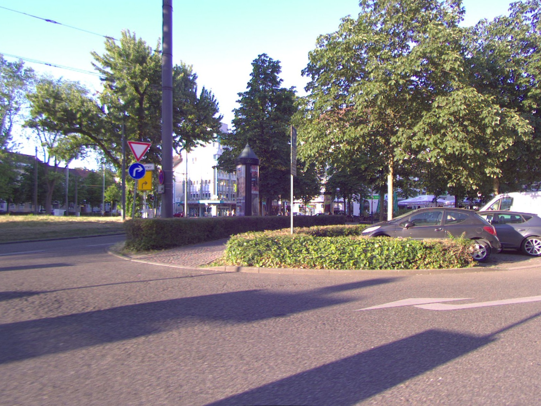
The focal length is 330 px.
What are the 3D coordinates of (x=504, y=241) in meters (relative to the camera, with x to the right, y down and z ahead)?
(7.90, 1.25, 11.02)

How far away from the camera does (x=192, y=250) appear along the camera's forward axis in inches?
395

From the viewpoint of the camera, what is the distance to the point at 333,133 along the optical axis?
13.9 metres

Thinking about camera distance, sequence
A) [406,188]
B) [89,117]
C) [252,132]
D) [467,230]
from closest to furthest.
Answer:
[467,230]
[252,132]
[89,117]
[406,188]

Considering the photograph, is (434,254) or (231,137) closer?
(434,254)

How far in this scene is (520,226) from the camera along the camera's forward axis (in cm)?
1079

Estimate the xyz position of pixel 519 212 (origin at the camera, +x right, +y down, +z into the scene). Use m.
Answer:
(8.44, 0.31, 11.02)

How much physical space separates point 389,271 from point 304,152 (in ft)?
18.5

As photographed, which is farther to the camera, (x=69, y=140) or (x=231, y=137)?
(x=69, y=140)

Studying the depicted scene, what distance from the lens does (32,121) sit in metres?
32.2

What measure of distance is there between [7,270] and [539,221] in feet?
48.5

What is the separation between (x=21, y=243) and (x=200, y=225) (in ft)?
23.0

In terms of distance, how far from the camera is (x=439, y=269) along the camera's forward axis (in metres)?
7.61

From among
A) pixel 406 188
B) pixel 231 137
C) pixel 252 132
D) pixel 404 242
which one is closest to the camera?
pixel 404 242

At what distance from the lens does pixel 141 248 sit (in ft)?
34.4

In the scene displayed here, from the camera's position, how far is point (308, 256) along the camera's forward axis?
24.9ft

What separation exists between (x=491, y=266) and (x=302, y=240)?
15.6 feet

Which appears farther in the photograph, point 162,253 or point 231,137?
point 231,137

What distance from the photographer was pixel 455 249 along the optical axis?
8.00 m

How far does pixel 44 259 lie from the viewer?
28.3 feet

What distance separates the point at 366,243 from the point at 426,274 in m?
1.52

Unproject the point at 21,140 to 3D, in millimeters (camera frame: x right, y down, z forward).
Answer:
(-35274, -8443, 48251)

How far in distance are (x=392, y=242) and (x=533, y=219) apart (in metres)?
6.39
